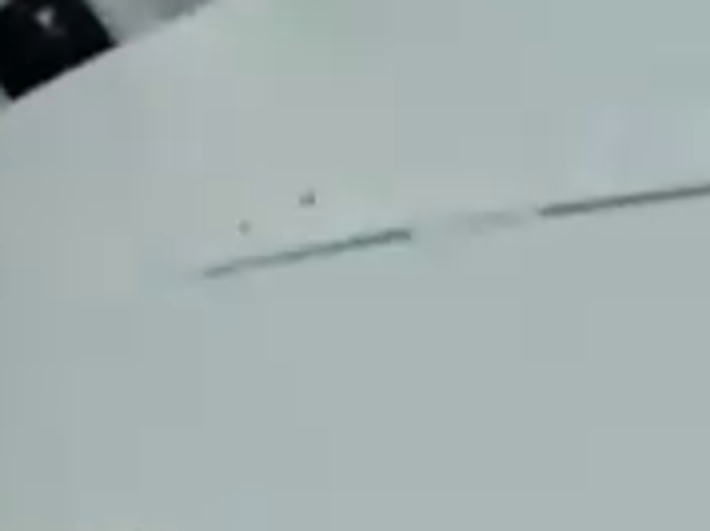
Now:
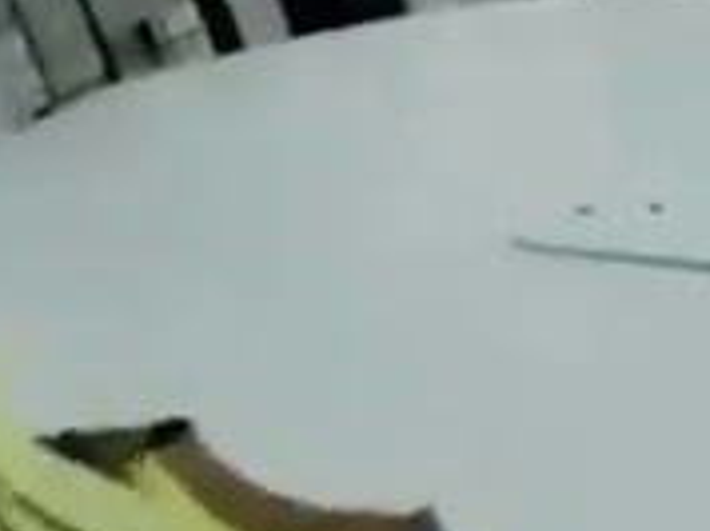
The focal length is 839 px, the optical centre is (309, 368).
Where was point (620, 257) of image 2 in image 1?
[287, 257]
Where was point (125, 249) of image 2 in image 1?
out of view
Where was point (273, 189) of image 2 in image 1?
out of view
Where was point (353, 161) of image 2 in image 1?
[59, 228]
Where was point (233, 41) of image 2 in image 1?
out of view
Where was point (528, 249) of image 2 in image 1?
[210, 274]
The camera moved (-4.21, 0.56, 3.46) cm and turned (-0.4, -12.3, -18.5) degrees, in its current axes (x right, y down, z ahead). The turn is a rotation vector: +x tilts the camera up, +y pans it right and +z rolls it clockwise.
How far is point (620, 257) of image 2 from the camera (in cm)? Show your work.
In image 1: (287, 257)
Lens distortion: too large to triangulate
Depth by eye ≈ 31.7 cm
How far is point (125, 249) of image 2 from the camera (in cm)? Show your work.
In image 1: out of view, so can't triangulate
Depth by eye ≈ 56.9 cm
